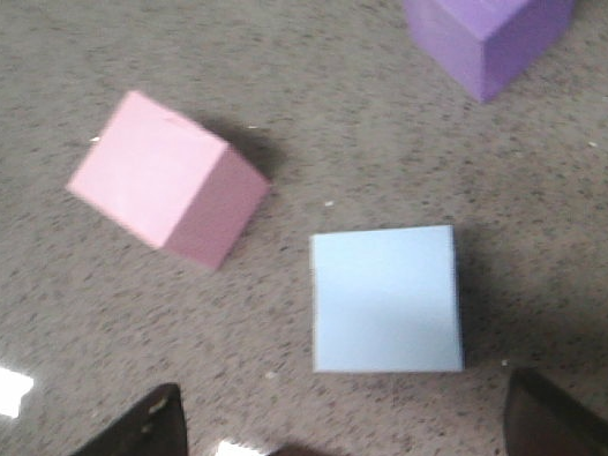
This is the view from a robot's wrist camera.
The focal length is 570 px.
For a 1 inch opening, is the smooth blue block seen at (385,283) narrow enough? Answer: No
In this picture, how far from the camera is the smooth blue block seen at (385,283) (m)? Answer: 0.233 metres
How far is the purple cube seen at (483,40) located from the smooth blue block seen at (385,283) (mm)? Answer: 114 millimetres
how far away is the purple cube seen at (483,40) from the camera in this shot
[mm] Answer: 247 millimetres
